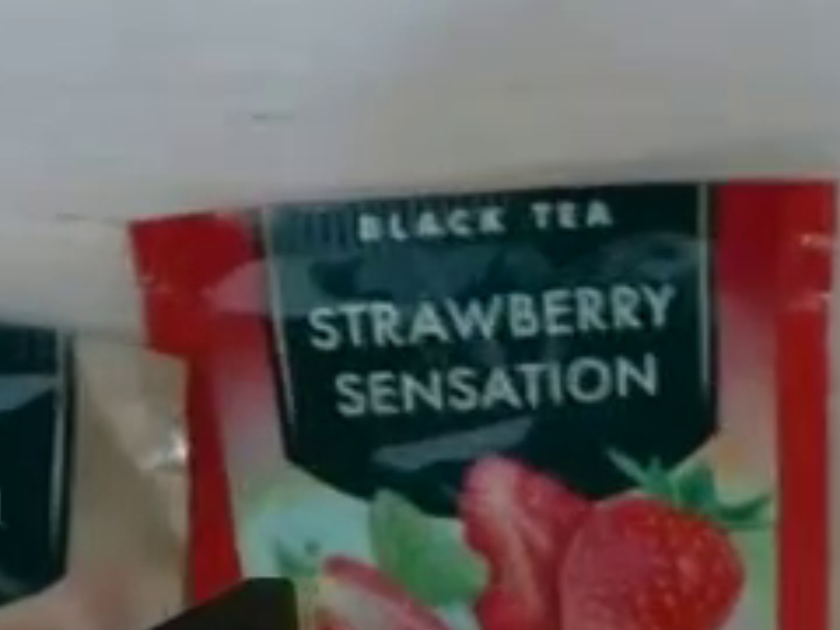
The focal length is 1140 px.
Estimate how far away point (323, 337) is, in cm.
10.8
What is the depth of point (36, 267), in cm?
10.5
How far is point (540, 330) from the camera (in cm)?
10.9
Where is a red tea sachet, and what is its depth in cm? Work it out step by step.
Location: (509, 376)
Endpoints: (195, 570), (824, 527)
Apparent span = √((824 − 195)² + (570 − 527)²) = 630 px
Real span ≈ 6.4 cm
Depth = focal length × real span ÷ apparent span = 1140 × 6.4 ÷ 630 = 11.6 cm
